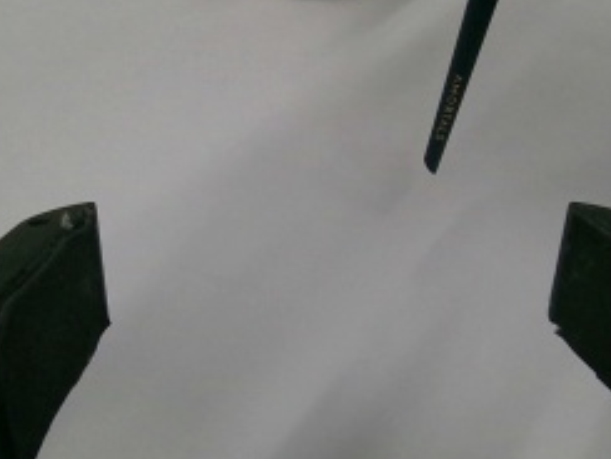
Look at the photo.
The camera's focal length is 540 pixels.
**ok so the surface at 355,28 and the surface at 372,198, which one is further away from the camera in this shot
Format: JSON**
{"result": "surface at 355,28"}

**Does the surface at 497,198 fall at a range of less than 500 mm from the camera? Format: JSON**
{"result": true}

**What distance is the surface at 492,163 from the camera at? In mm, please. Format: JSON**
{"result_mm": 226}

**Estimate how far from the lens the surface at 407,343 is. In mm, please. Format: JSON**
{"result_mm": 174}

**Which is the more faraway one, the surface at 210,335 or the surface at 101,26? Format: JSON**
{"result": "surface at 101,26"}

